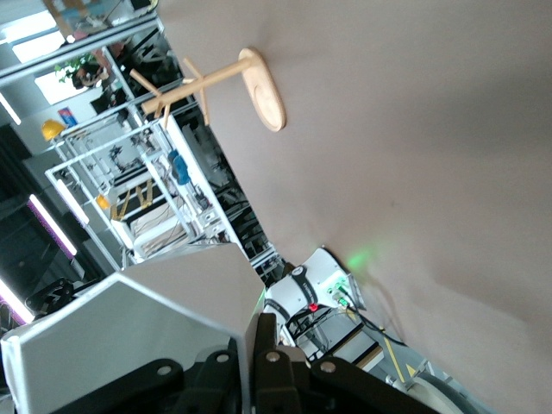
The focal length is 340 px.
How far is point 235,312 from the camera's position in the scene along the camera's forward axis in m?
0.13

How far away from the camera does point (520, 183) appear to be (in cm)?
40.9

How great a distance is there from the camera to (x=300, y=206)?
112.2cm

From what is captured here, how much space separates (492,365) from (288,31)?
0.78m

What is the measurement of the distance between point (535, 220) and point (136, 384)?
0.49 m

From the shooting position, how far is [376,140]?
23.77 inches

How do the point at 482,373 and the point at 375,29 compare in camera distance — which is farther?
the point at 482,373

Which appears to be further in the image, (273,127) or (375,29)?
(273,127)

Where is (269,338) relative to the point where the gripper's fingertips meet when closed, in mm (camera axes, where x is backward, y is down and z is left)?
(31, -8, -7)

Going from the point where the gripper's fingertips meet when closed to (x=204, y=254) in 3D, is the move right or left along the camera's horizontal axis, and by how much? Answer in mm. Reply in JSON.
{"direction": "left", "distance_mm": 26}

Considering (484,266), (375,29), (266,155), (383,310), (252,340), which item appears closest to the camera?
(252,340)

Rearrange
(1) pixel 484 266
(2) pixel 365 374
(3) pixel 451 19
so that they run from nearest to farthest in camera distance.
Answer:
1. (2) pixel 365 374
2. (3) pixel 451 19
3. (1) pixel 484 266

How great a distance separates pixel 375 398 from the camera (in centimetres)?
9.3

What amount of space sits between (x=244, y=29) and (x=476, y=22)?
58.9cm

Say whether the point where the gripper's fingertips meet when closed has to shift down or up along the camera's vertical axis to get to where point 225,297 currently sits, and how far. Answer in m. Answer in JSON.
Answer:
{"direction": "up", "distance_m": 0.022}

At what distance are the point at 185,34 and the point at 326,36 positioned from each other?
82.9 cm

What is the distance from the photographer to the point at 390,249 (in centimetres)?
76.6

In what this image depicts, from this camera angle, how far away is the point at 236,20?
0.82m

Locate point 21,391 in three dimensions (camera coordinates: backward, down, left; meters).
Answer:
(-0.126, 0.069, 0.098)

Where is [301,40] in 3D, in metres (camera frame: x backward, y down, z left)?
(-0.639, -0.324, -0.045)

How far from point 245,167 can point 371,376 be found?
4.521 feet

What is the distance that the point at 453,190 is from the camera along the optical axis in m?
0.51

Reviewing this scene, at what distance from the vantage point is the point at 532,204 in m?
0.41

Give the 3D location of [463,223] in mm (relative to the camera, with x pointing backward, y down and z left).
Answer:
(-527, 25, -295)

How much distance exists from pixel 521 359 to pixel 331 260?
567 mm

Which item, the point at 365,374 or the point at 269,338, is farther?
the point at 269,338

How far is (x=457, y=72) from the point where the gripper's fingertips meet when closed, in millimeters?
403
